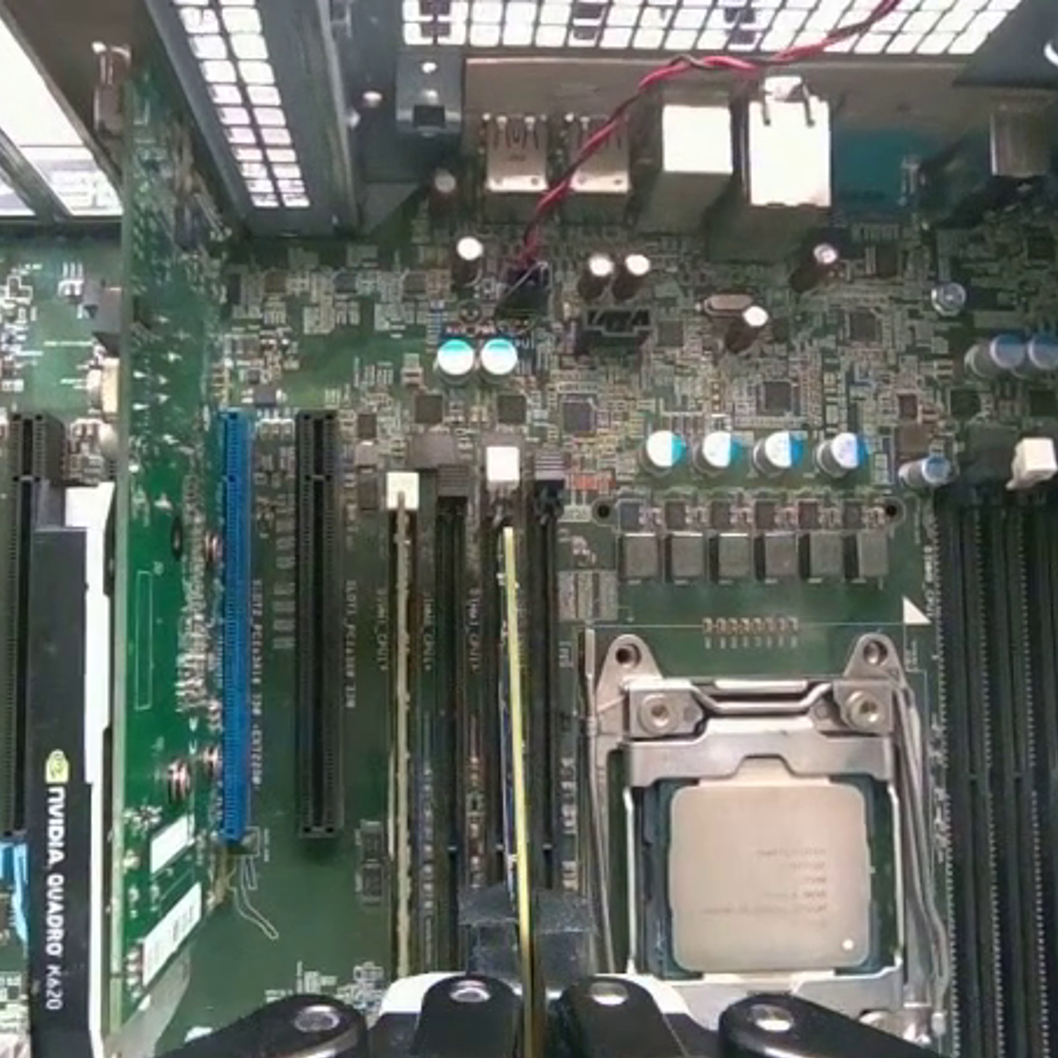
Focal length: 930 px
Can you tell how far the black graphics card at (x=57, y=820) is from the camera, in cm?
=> roughly 13.2 centimetres
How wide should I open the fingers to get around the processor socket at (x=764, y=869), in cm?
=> roughly 4.5 centimetres
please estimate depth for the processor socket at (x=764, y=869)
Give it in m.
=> roughly 0.198 metres
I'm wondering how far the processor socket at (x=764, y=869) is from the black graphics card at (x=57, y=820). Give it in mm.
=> roughly 142 millimetres
